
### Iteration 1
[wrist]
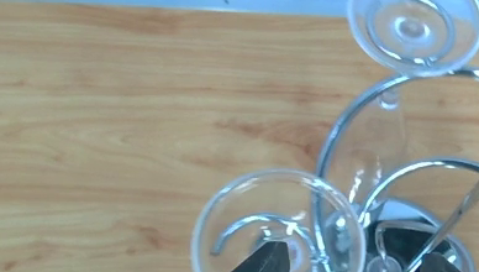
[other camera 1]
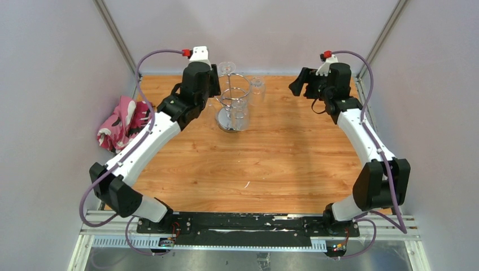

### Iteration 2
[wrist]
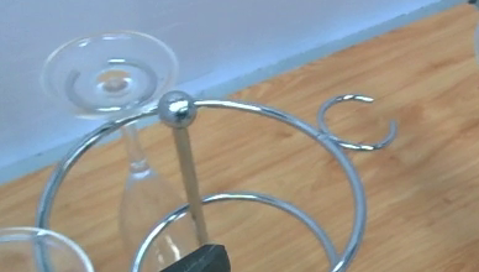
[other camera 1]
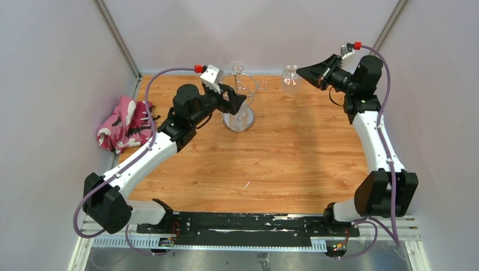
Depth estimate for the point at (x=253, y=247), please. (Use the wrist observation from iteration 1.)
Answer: That's 223 mm.
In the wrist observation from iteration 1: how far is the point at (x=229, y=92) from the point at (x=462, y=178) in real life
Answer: They're about 236 mm apart.
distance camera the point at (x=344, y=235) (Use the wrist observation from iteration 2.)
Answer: Looks like 514 mm.
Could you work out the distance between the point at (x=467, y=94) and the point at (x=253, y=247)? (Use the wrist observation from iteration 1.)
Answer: 374 mm
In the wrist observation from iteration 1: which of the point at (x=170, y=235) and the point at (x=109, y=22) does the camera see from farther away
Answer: The point at (x=109, y=22) is further.
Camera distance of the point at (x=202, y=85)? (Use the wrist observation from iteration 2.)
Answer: 670 mm or so.
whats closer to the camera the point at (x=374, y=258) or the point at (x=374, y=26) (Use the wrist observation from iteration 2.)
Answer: The point at (x=374, y=258) is closer to the camera.
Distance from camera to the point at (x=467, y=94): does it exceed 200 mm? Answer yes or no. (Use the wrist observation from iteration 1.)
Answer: Yes
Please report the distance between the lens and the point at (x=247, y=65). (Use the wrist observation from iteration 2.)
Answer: The point at (x=247, y=65) sits about 690 mm away.
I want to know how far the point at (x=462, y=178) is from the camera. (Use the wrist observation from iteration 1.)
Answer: Maybe 471 mm.
